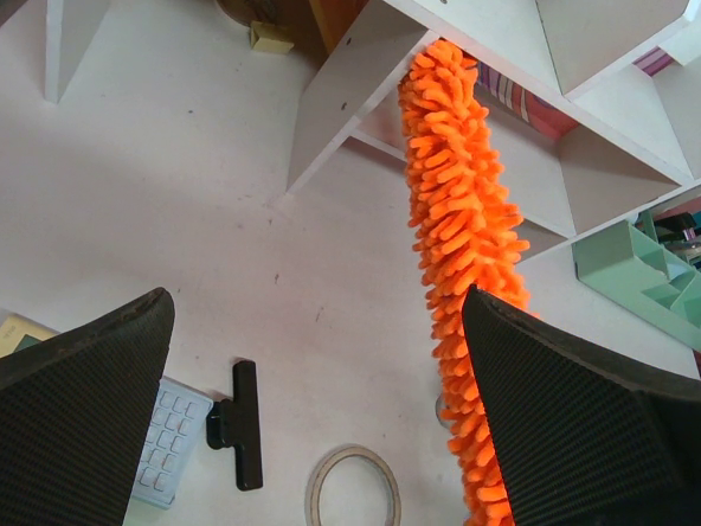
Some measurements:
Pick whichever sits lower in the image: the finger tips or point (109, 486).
point (109, 486)

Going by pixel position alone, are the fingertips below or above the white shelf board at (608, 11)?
below

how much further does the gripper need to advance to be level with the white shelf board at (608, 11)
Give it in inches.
11.4 in

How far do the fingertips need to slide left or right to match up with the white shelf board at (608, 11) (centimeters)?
right 22.8 cm

